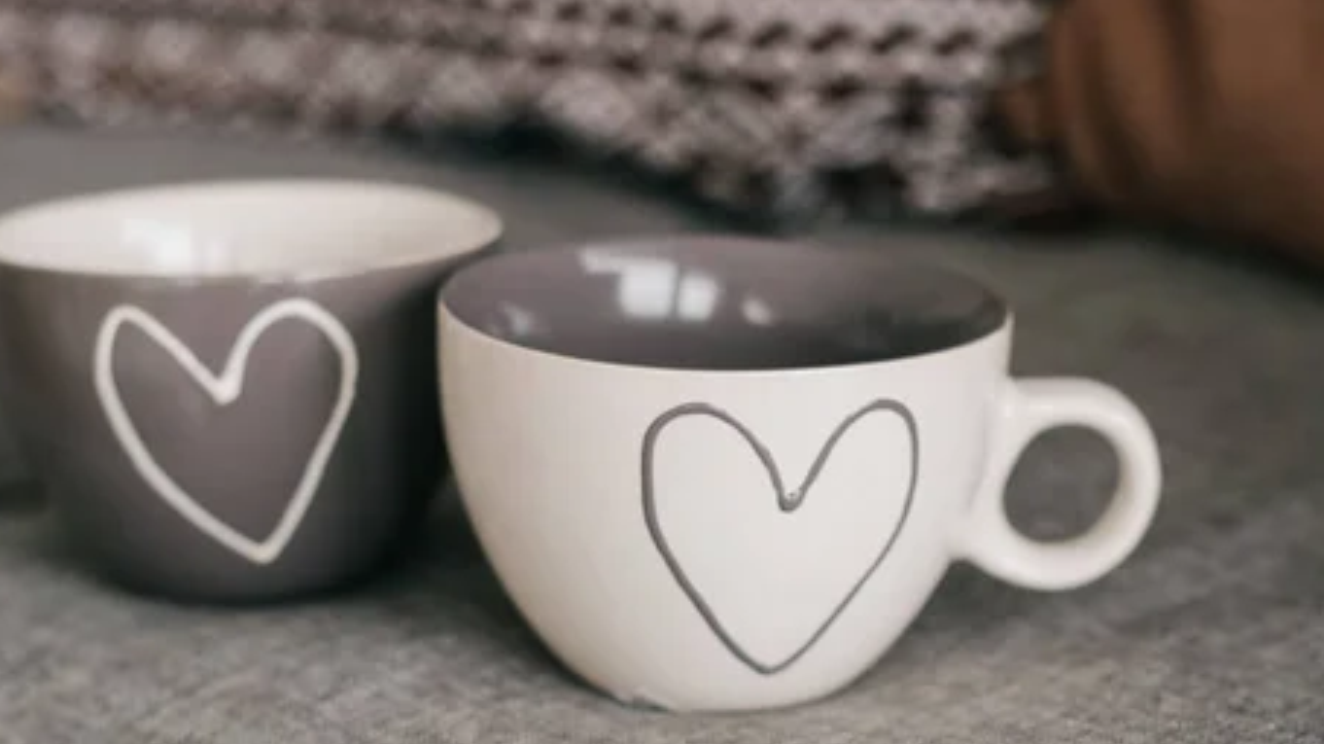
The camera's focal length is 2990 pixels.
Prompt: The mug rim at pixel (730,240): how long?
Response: 12.0 centimetres.

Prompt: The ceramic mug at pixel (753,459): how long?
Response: 13.6 centimetres.

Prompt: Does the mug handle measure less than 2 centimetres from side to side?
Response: Nope.

